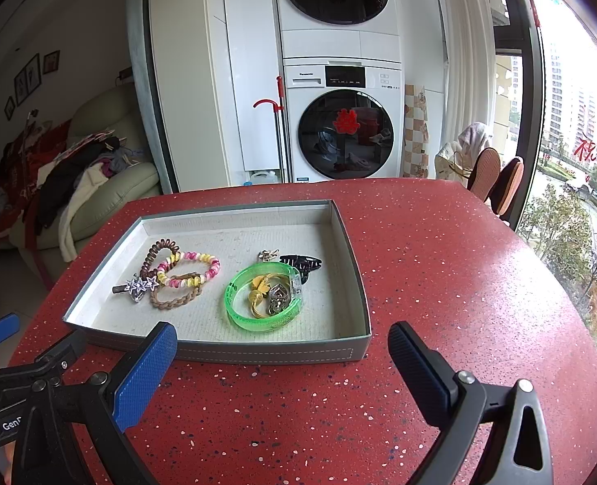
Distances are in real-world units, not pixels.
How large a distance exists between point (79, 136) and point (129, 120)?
45.7 centimetres

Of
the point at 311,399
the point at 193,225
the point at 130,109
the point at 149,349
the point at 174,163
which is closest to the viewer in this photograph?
the point at 149,349

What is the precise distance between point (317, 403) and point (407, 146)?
1.401 meters

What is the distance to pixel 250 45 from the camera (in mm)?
950

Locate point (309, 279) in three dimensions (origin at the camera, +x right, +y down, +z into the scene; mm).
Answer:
(11, 37, 256)

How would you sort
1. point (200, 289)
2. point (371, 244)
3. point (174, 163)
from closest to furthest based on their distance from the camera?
point (200, 289)
point (371, 244)
point (174, 163)

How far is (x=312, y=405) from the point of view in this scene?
0.496 feet

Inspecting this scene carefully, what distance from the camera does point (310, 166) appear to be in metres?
1.295

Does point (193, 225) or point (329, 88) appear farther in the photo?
point (329, 88)

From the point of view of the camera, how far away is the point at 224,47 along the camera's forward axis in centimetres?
90.0

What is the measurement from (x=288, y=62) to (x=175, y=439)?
1.317 metres

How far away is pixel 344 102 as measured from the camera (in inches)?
42.76

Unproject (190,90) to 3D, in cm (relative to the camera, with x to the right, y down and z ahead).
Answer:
(-42.6, -62.5, 81.7)

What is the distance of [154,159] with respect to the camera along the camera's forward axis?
102.1cm

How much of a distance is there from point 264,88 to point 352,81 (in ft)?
1.433

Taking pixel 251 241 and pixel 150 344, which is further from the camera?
pixel 251 241

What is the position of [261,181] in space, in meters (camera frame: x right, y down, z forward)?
(-0.205, -0.344, 1.364)

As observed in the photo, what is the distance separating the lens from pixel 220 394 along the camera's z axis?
0.516 feet

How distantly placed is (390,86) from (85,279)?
1.364 metres

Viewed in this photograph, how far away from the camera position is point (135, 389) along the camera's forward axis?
0.191 ft

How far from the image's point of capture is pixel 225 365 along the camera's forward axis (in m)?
0.179

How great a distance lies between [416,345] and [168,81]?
1.156 m

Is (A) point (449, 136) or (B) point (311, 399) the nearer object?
(B) point (311, 399)
